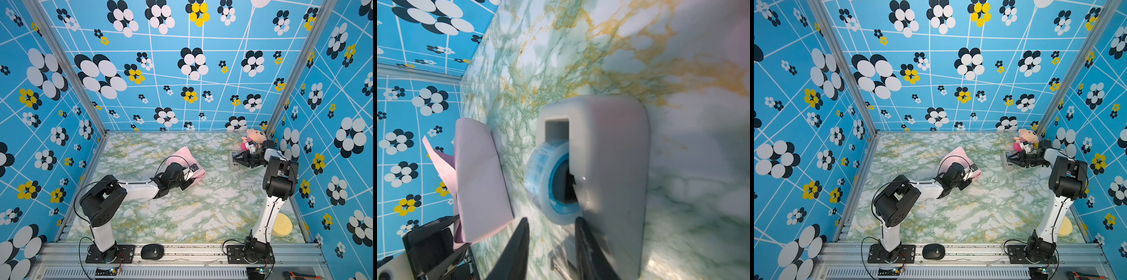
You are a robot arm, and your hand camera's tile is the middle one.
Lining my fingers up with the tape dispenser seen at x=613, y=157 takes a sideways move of 1.3in to the right.
